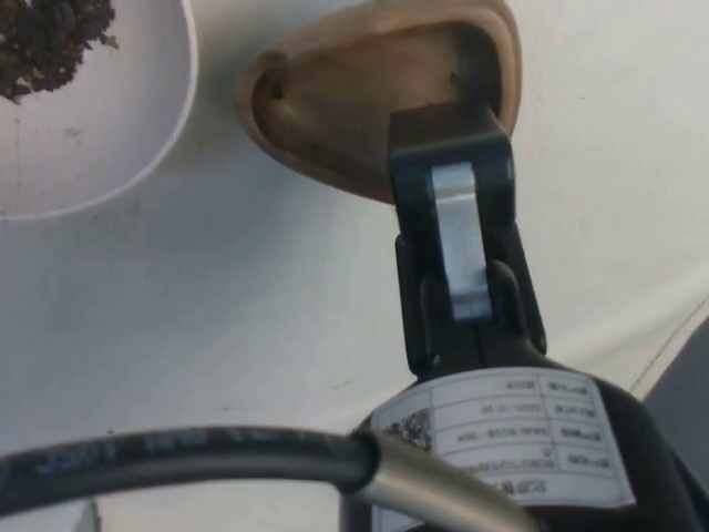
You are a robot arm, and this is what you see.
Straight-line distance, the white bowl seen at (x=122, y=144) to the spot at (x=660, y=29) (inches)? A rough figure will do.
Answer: 10
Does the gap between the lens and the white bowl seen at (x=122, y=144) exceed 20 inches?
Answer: No
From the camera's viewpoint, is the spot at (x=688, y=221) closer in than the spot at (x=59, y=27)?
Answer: No
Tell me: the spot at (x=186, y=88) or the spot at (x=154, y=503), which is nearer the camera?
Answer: spot at (x=186, y=88)
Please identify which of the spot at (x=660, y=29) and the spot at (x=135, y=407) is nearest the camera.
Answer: spot at (x=660, y=29)
